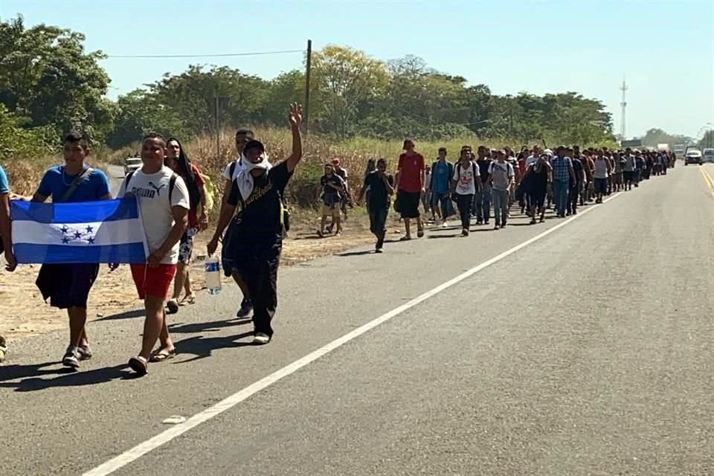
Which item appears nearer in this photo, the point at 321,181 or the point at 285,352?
the point at 285,352

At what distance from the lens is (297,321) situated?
996cm

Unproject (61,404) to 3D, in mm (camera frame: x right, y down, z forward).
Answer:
(-2034, 1143, 6660)

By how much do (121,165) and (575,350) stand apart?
54431 millimetres

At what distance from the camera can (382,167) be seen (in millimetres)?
17703

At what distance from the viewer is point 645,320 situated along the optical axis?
32.4 ft

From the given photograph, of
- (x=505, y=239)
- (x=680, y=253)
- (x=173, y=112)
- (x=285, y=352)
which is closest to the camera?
(x=285, y=352)

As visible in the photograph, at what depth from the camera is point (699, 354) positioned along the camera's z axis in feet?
27.0

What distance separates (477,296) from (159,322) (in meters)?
4.88

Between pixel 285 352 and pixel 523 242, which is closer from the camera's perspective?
pixel 285 352

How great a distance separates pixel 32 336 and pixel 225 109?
64.4m

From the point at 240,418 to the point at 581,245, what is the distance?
12410 millimetres

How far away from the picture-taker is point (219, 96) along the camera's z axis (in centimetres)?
6950

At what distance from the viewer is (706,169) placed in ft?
236

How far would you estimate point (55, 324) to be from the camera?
1015 cm

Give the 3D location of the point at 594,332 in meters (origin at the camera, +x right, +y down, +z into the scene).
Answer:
(2.27, 0.90, 9.25)

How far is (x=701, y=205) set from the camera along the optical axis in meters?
29.4

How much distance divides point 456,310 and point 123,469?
578cm

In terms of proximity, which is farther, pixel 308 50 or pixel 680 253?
pixel 308 50

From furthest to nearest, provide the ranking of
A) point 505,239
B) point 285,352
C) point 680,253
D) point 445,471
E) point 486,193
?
point 486,193 > point 505,239 > point 680,253 > point 285,352 > point 445,471

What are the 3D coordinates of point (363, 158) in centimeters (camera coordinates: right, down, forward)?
(20, -253, 3097)

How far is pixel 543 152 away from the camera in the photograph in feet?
81.7

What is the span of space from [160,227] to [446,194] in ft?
52.5
